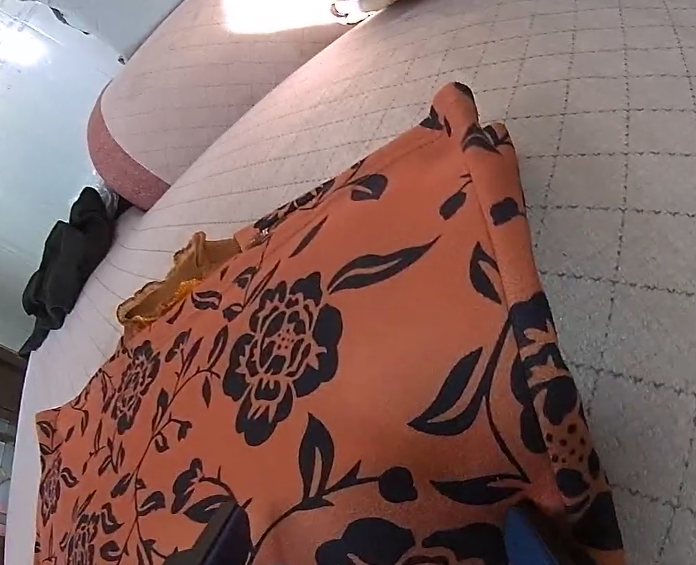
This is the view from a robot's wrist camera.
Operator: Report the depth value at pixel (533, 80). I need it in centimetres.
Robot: It's 22.6 centimetres away.
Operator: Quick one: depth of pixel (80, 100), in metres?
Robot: The camera is 0.803 metres from pixel (80, 100).
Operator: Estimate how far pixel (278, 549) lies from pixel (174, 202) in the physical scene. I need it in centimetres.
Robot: 51.9 centimetres
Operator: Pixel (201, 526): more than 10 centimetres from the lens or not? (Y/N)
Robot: Y
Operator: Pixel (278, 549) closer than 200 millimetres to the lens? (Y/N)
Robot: Y
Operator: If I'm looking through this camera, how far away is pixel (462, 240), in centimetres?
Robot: About 14.3 centimetres.
